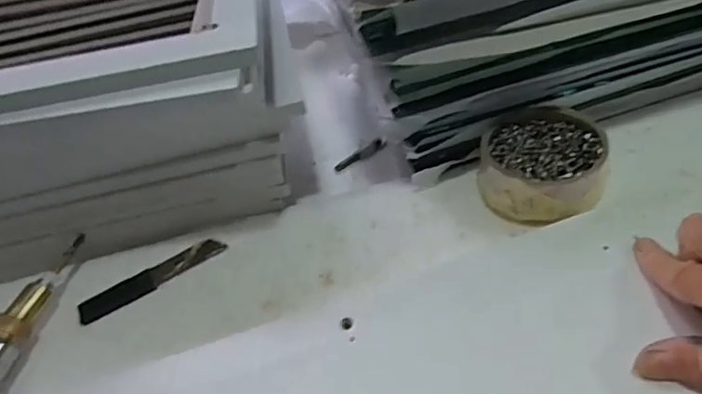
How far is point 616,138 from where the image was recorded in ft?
1.40

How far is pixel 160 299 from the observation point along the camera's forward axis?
38.5 centimetres

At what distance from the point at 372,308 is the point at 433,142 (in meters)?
0.14

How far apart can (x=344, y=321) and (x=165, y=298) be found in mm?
130

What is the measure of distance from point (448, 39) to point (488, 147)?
0.265ft

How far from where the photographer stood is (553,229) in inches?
14.29

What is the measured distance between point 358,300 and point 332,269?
0.04 meters

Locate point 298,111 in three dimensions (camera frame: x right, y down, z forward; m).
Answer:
(-0.037, -0.059, 0.396)

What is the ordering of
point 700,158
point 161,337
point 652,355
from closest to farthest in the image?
point 652,355, point 161,337, point 700,158

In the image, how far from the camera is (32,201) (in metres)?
0.42

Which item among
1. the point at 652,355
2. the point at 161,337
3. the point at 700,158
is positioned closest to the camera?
the point at 652,355

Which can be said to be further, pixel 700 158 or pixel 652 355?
pixel 700 158

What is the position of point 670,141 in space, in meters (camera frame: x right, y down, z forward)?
(0.245, -0.042, 0.416)

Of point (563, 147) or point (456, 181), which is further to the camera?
point (456, 181)

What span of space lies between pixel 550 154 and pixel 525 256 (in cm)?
7.7

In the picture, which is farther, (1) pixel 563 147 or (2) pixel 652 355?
(1) pixel 563 147

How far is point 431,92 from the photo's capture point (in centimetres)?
38.0

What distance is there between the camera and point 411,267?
372mm

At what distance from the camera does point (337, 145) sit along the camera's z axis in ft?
1.68

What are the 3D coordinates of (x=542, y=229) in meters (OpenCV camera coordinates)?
(0.128, 0.021, 0.367)

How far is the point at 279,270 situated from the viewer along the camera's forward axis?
1.258 ft

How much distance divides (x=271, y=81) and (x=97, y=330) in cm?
20.3

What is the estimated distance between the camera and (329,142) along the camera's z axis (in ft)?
1.69
